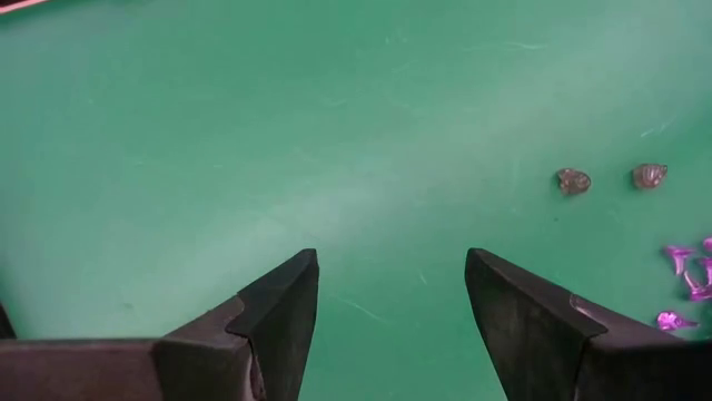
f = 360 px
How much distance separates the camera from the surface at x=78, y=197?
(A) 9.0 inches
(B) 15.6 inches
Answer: (A) 9.0 inches
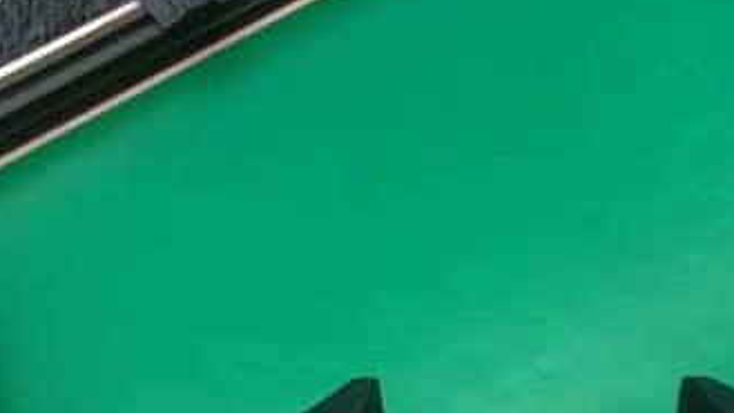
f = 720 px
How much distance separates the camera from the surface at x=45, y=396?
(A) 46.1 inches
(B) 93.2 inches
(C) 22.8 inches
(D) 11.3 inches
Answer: (D) 11.3 inches
